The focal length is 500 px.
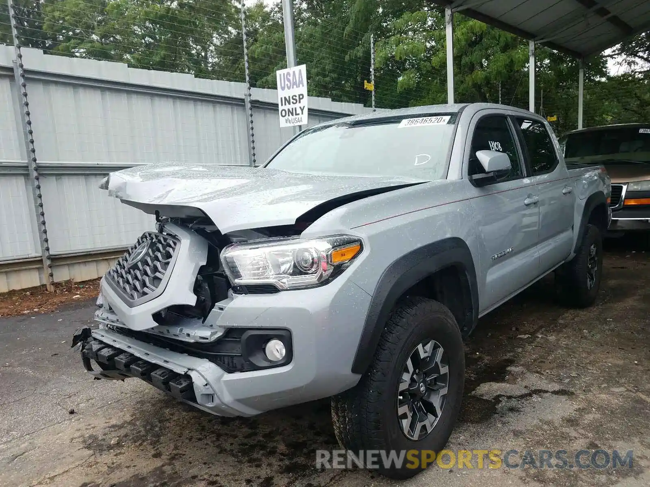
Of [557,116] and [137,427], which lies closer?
[137,427]

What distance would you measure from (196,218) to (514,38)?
1253cm

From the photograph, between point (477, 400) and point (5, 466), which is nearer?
point (5, 466)

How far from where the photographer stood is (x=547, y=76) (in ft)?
45.8

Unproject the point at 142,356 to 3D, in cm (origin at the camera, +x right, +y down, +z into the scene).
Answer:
(-84, 52, 231)

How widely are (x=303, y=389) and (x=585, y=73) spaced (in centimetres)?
1757

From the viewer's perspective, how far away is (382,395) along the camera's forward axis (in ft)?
7.06

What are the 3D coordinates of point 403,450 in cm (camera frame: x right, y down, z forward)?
(36, 95, 230)

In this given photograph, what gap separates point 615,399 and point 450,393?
1309 mm

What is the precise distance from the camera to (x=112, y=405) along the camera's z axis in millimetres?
3355

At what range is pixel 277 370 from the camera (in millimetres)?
2008

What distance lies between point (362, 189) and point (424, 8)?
14.8 m

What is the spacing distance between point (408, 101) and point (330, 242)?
39.5 ft

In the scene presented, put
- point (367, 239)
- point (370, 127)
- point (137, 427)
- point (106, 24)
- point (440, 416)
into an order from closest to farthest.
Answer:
point (367, 239) → point (440, 416) → point (137, 427) → point (370, 127) → point (106, 24)

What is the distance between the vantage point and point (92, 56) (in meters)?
9.44

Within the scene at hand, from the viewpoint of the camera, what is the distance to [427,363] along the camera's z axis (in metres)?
2.47

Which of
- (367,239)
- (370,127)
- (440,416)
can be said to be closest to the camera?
(367,239)

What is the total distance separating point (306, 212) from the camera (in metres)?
2.11

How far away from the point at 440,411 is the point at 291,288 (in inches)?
43.9

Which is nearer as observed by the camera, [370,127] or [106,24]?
[370,127]

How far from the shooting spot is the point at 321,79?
12219 millimetres

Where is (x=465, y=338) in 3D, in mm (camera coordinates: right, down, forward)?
(883, 597, 3152)

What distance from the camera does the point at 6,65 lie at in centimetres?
604
